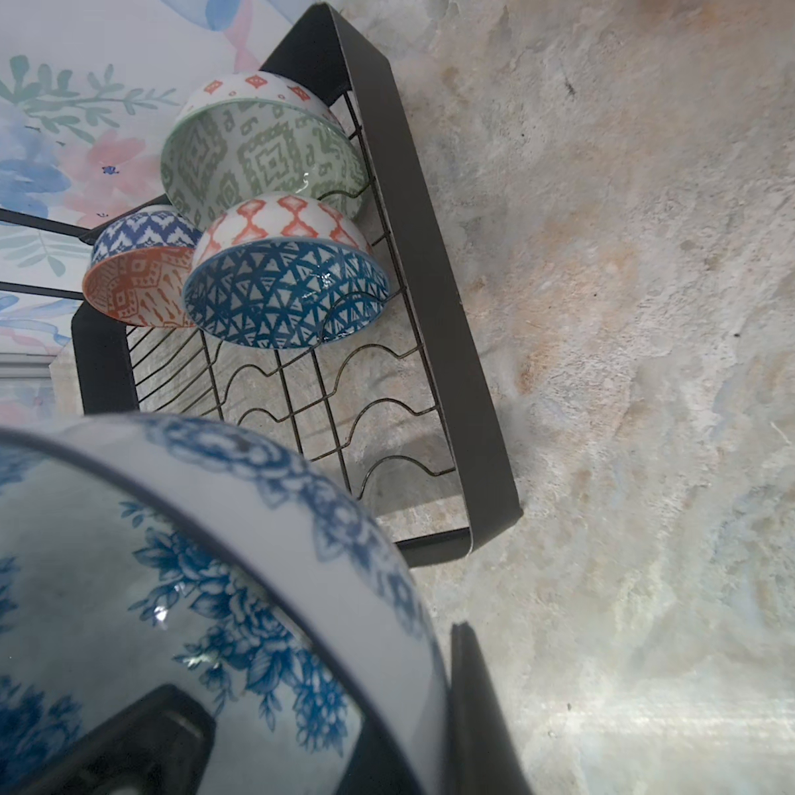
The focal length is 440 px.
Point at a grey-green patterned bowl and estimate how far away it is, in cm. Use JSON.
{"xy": [255, 139], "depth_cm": 29.7}
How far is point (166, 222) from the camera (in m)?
0.304
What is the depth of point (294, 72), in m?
0.273
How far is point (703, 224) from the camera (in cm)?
20.5
